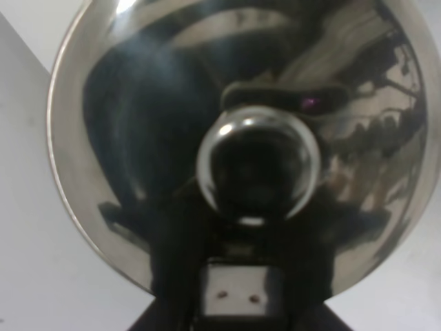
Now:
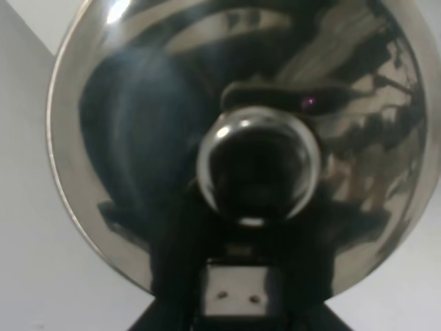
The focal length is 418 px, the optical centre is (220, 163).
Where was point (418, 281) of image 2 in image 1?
[381, 285]
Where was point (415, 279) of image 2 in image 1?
[378, 283]
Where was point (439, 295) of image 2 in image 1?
[401, 299]
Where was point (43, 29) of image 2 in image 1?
[12, 13]
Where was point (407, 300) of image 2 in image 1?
[370, 304]
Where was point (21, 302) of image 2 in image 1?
out of view
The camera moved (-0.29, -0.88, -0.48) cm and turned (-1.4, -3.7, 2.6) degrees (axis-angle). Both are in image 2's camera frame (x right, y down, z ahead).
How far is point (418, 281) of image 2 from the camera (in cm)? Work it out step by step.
Same point in image 1: (381, 285)
Lens distortion: small
With the camera's turn undone = (381, 285) rotated by (1.4, 3.7, -2.6) degrees = (417, 269)
Shift in y = 269 - 281 = -12 px
Pixels from centre = 269 - 163 = 106 px
Depth = (focal length · move down - pixels from centre · move ahead) / shift = (418 · (-0.88) - 106 · (-0.48)) / (-12) = (-367.84 - (-50.88)) / (-12) = -316.96 / (-12) = 26.4 cm
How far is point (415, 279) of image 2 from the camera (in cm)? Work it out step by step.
Same point in image 1: (378, 283)
Lens distortion: small
With the camera's turn undone = (378, 283) rotated by (1.4, 3.7, -2.6) degrees = (414, 267)
Shift in y = 267 - 279 = -12 px
Pixels from centre = 267 - 163 = 104 px
Depth = (focal length · move down - pixels from centre · move ahead) / shift = (418 · (-0.88) - 104 · (-0.48)) / (-12) = (-367.84 - (-49.92)) / (-12) = -317.92 / (-12) = 26.5 cm
